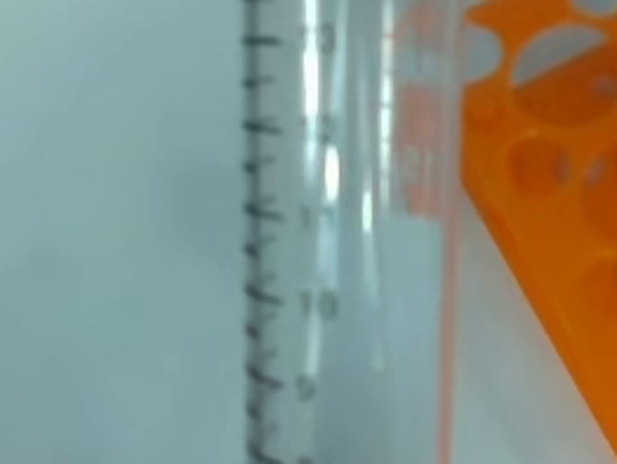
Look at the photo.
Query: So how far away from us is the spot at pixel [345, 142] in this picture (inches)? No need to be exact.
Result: 4 inches
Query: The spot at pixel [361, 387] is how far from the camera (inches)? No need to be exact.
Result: 4 inches
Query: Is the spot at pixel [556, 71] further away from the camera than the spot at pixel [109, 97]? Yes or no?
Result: No
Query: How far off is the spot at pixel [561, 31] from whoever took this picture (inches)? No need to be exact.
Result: 12 inches
